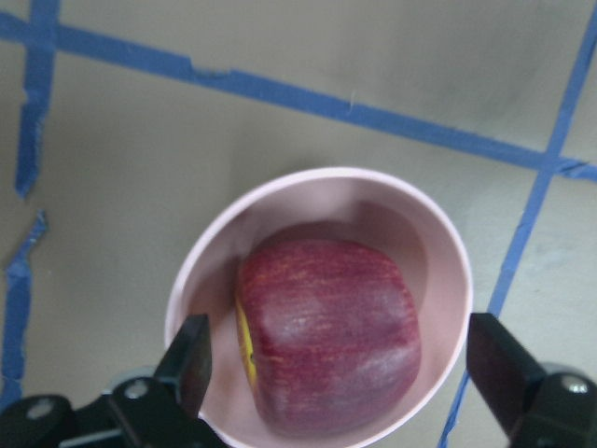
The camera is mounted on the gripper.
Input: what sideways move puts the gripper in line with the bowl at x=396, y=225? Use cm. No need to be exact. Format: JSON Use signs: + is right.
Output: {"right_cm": 3}
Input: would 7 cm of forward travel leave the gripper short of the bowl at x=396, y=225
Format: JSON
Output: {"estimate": false}
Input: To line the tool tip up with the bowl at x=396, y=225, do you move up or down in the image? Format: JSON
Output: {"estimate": "up"}
